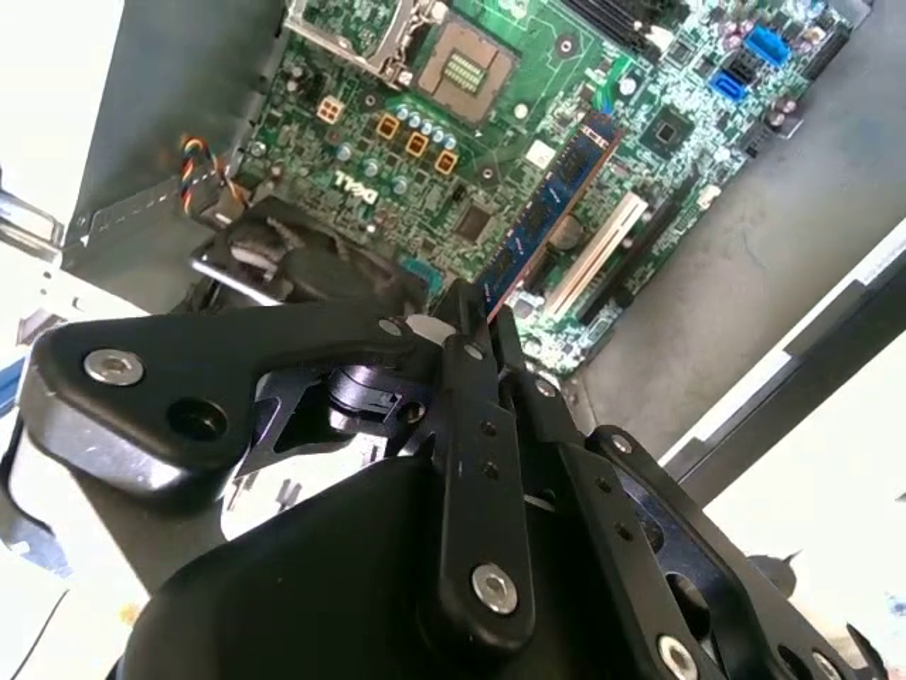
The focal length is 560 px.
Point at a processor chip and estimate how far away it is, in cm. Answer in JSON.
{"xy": [467, 70], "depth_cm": 29.3}
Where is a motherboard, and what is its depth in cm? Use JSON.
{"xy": [530, 149], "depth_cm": 31.1}
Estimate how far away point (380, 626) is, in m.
0.060
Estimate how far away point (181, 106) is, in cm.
23.1
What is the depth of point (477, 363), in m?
0.121
